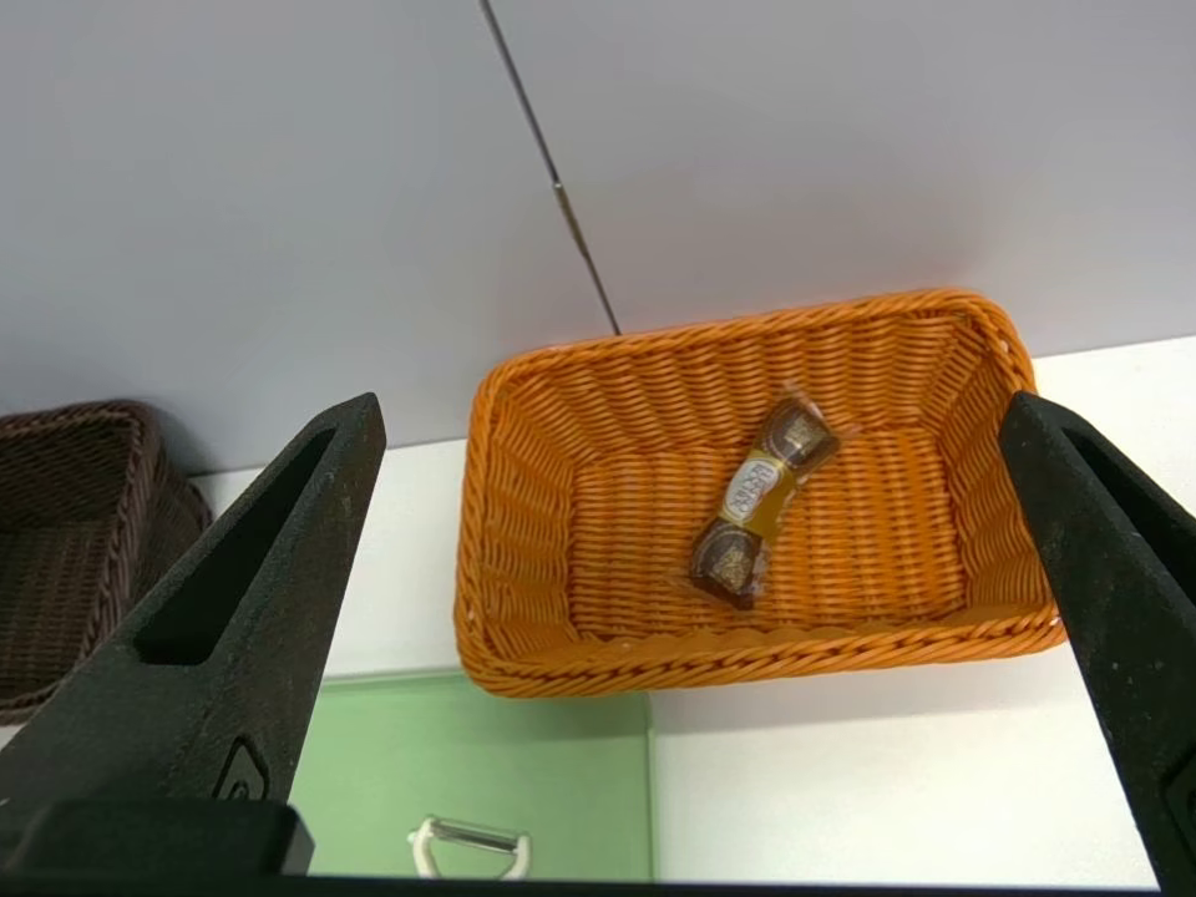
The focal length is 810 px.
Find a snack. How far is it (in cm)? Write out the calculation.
Location: (792, 446)
Edges: (712, 594), (813, 406)
Span in the image = √((813 − 712)² + (594 − 406)²) = 213 px
True span ≈ 11.8 cm
Distance from the camera = focal length × true span ÷ span in the image = 810 × 11.8 ÷ 213 = 44.9 cm
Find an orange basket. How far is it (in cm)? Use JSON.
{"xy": [616, 419], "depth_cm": 50.0}
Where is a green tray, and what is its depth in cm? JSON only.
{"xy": [421, 749], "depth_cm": 46.7}
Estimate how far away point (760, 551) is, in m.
0.44
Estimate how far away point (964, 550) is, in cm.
43.6
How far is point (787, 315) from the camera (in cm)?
44.4
